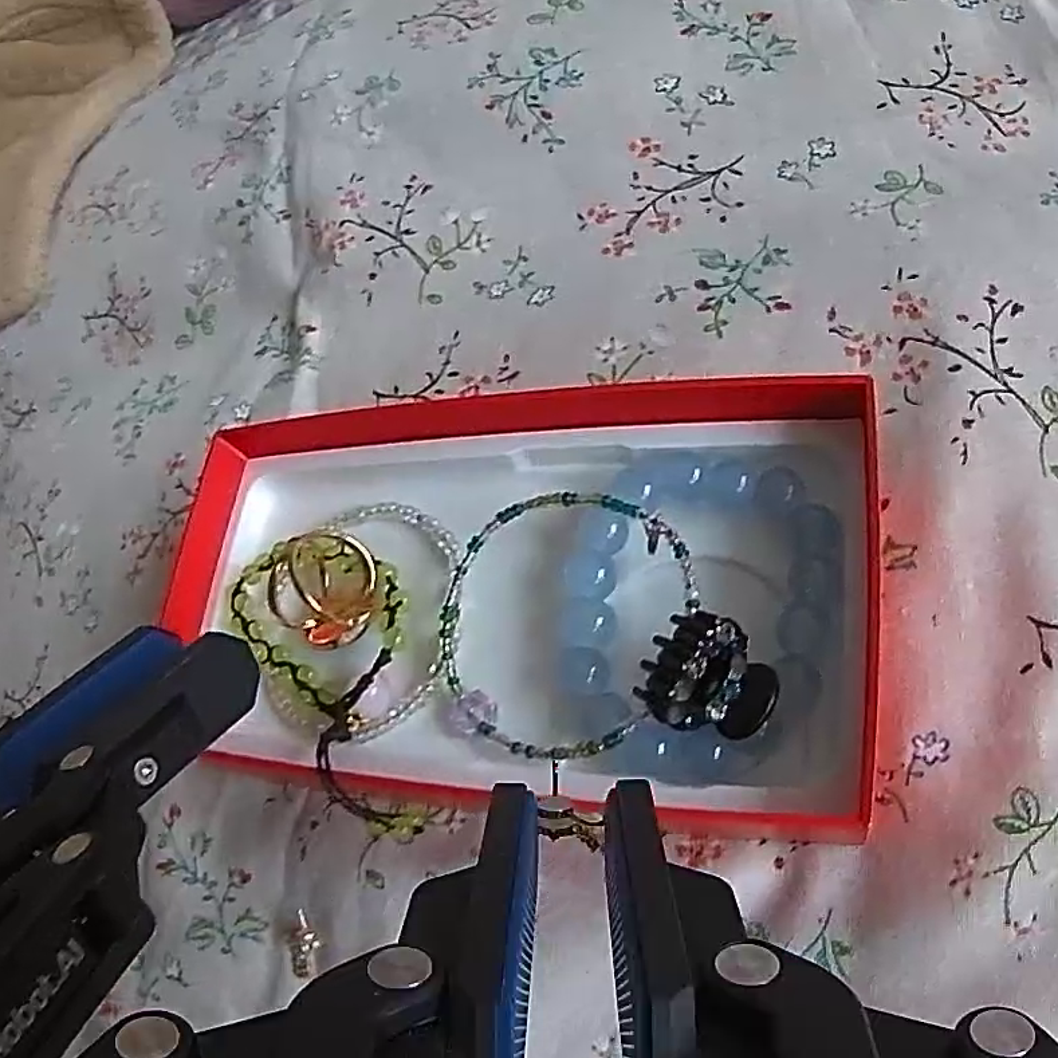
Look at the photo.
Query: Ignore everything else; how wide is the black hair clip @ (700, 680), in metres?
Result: approximately 0.026 m
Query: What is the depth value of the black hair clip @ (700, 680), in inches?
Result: approximately 6.3 in
